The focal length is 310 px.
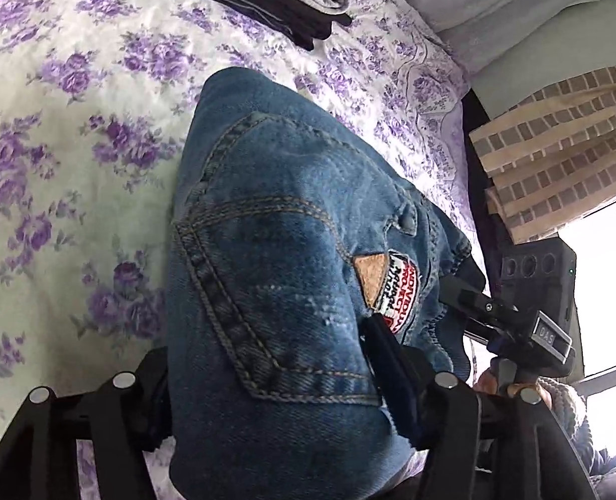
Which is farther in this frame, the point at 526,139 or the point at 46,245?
the point at 526,139

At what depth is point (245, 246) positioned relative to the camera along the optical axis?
3.39 inches

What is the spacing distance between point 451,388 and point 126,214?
17.1cm

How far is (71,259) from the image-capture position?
12.0 cm

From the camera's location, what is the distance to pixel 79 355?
0.110 meters

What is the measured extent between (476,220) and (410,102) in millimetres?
347

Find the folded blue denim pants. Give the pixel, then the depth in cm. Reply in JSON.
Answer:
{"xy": [284, 294], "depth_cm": 8.2}

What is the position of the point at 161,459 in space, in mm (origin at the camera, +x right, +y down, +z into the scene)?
(-71, 107, 117)

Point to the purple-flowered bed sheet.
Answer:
(13, 174)

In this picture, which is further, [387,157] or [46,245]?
[387,157]

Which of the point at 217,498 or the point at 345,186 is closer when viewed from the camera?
the point at 217,498

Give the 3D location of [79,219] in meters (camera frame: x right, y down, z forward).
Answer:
(-0.119, -0.015, 0.128)

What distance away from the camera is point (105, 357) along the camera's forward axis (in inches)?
4.68

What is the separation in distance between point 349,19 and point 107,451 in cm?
53.0

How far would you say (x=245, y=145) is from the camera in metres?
0.105

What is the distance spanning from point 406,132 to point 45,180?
576 mm

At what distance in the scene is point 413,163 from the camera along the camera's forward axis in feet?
1.685

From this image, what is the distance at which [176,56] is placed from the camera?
20.5 centimetres

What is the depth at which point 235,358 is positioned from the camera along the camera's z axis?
0.242 ft
